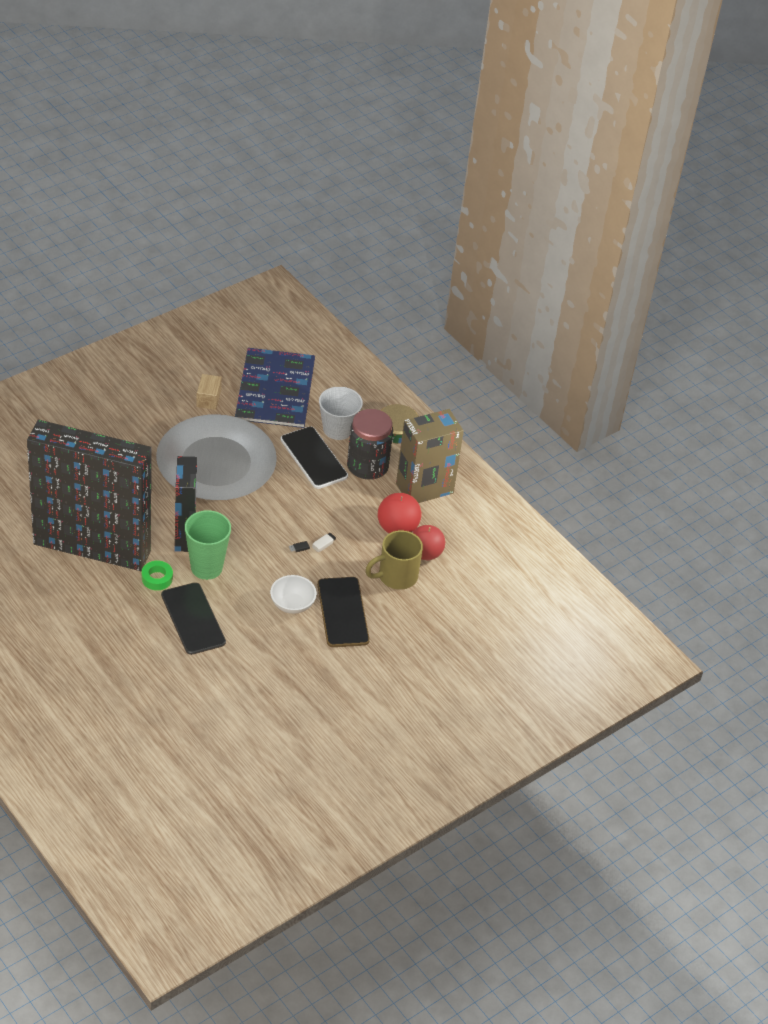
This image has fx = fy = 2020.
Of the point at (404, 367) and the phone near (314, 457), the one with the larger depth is the point at (404, 367).
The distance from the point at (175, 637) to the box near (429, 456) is 0.60 m.
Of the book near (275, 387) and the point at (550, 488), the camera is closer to the book near (275, 387).
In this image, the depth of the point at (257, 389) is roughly 4.08 m.
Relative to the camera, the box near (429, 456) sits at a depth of 3.82 m.
